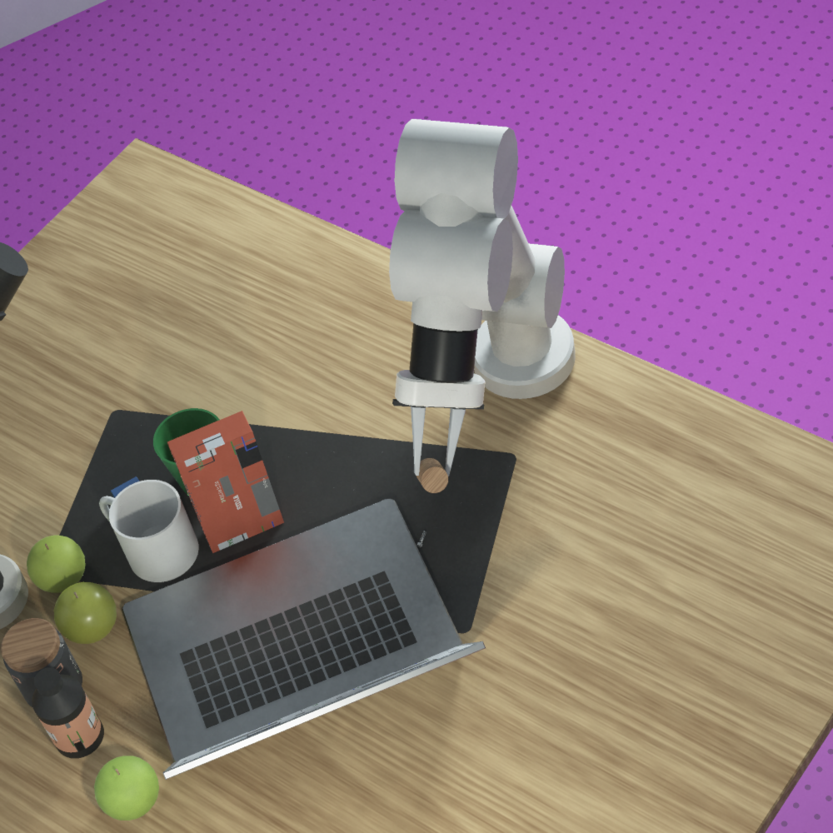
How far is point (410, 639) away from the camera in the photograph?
7.564 ft

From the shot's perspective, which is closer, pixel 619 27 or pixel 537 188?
pixel 537 188

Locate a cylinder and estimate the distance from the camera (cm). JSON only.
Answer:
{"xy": [432, 476], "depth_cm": 218.6}

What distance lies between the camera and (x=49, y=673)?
7.250 feet

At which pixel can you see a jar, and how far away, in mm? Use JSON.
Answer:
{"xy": [36, 654], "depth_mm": 2262}

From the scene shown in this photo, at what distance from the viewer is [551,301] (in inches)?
95.32

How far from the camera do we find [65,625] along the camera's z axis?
2342 millimetres

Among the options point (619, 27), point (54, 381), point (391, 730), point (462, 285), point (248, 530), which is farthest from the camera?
point (619, 27)

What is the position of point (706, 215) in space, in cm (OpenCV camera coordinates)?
(57.5, -39.9, 390.8)

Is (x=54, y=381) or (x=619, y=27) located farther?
(x=619, y=27)

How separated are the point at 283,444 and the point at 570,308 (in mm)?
1384

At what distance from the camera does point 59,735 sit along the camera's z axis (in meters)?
2.247

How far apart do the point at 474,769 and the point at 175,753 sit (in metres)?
0.345

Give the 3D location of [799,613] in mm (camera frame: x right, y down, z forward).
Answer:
(440, 226, 2265)

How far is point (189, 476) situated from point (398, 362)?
388mm

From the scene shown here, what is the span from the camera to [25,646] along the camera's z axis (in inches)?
89.40

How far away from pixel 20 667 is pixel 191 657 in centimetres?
20.2

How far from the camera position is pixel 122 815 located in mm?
2192

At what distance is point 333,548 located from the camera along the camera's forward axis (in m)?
2.404
